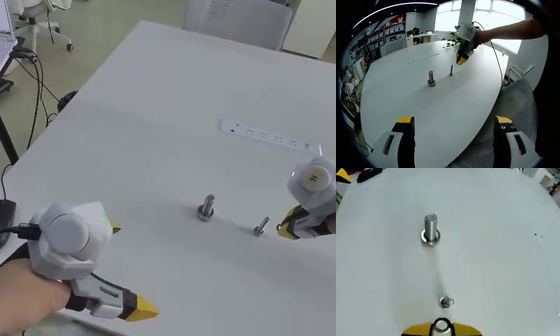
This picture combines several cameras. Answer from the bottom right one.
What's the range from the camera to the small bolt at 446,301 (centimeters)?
18.3 centimeters
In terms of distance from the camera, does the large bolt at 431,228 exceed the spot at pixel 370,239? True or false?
false
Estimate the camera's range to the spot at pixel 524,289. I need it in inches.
8.4 inches
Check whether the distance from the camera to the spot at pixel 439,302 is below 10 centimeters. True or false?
false
